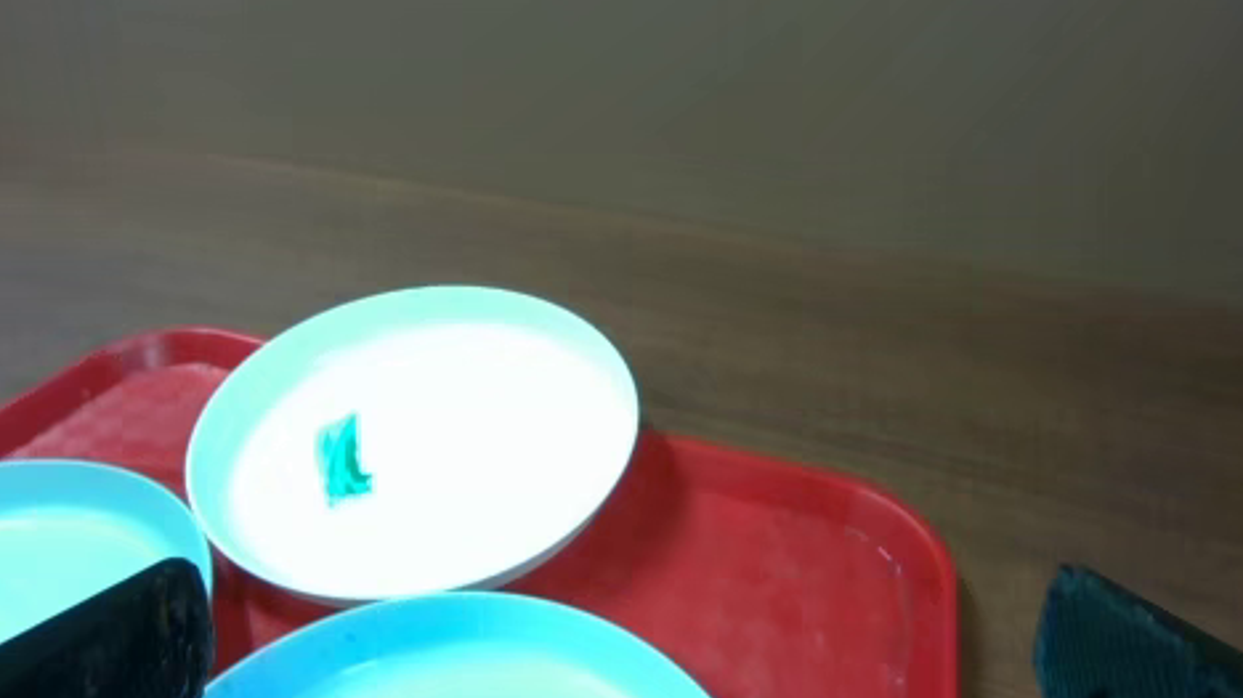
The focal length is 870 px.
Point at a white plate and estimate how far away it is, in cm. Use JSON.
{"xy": [415, 441], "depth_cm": 38.6}
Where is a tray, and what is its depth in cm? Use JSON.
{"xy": [808, 571], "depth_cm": 33.5}
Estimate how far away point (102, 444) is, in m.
0.39
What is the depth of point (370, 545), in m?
0.33
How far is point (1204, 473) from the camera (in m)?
0.40
